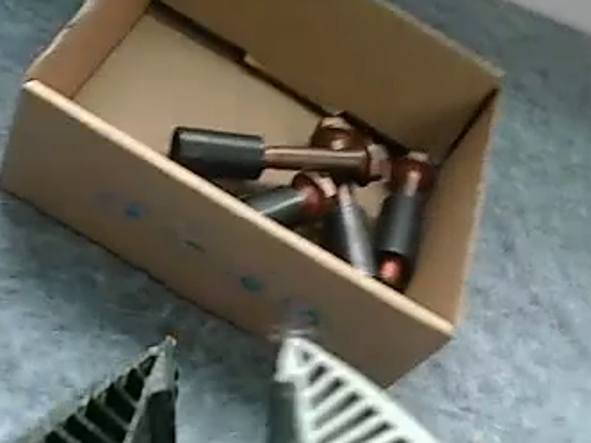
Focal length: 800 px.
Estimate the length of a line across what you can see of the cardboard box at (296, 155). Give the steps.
Physical size ≈ 15.6 cm
Edges: (71, 22), (469, 258)
Size in the image = √((469 − 71)² + (258 − 22)²) = 463 px
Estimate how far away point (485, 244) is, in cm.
35.8
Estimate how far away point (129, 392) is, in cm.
12.2
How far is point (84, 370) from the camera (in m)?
0.249
